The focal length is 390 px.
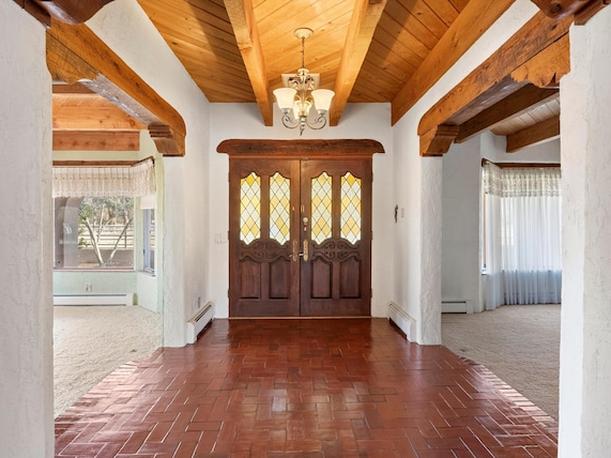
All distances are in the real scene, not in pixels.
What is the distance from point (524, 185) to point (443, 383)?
4450mm

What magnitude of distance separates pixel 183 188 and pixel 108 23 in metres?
1.83

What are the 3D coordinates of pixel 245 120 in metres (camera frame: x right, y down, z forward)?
(-0.81, -1.47, 5.24)

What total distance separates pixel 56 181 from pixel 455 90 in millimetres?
5862

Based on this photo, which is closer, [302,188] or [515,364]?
[515,364]

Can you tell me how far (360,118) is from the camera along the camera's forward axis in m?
5.28

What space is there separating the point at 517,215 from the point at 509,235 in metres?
0.35

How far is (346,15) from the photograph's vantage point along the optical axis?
3124 mm

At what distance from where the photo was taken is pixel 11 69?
128cm

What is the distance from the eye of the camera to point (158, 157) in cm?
562

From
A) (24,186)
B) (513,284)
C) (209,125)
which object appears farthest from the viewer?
(513,284)

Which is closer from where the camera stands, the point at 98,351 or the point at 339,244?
the point at 98,351

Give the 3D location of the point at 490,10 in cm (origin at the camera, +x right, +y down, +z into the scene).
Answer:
(126, -148, 263)

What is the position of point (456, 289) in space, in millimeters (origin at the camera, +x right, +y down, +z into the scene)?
(2231, 892, 5735)

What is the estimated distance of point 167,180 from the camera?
13.0ft

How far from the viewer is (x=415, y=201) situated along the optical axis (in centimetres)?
427

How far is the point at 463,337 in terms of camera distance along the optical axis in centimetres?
448

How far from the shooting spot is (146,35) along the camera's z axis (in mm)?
3030

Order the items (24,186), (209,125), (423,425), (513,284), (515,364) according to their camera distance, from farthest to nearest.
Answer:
1. (513,284)
2. (209,125)
3. (515,364)
4. (423,425)
5. (24,186)

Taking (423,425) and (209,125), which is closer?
(423,425)

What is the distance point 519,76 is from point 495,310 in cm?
444

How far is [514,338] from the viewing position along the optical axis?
4.46 metres

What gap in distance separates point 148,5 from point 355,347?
356cm
